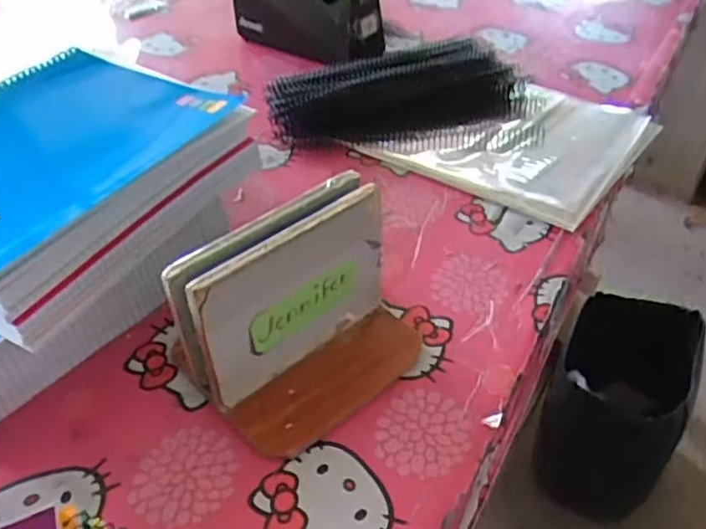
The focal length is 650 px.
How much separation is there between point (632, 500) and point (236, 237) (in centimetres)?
110.0

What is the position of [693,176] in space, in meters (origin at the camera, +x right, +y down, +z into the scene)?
(1.049, -0.272, 1.982)

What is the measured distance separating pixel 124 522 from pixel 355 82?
50.2 centimetres

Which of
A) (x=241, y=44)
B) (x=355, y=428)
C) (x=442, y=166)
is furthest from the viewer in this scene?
(x=241, y=44)

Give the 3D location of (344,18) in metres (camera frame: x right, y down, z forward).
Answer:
(-0.011, -0.300, 0.794)

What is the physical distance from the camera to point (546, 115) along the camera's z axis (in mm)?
727

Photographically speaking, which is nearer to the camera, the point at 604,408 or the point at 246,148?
the point at 246,148

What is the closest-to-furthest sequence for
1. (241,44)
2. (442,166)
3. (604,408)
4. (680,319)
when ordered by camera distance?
(442,166)
(241,44)
(604,408)
(680,319)

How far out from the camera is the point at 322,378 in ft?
1.504

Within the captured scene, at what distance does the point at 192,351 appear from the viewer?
0.417 metres

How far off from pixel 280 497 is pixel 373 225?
188 mm

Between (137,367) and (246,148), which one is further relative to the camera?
(246,148)

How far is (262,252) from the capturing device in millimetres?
394

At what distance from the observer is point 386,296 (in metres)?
0.524

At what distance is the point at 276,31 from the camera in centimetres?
85.0

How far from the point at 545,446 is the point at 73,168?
946 mm

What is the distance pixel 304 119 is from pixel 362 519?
1.420 feet

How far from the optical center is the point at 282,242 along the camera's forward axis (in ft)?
1.313

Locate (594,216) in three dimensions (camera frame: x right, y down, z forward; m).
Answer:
(0.226, -0.045, 0.603)

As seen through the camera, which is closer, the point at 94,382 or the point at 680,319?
the point at 94,382

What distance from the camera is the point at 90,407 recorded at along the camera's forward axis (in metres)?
0.448

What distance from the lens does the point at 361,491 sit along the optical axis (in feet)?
1.316

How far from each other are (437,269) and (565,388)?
0.638 meters
